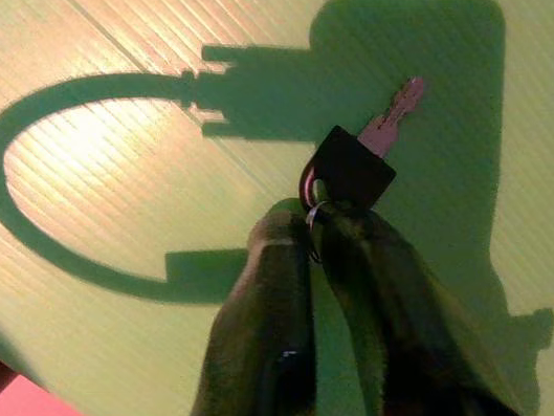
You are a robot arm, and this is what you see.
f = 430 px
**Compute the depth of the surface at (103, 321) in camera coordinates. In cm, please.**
11.6 cm

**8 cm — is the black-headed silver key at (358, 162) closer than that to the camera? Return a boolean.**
False

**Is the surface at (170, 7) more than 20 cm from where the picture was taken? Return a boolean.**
False

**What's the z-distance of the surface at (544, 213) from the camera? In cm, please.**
12.0 cm

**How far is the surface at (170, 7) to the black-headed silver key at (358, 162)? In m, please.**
0.058 m

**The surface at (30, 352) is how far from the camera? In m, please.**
0.117 m

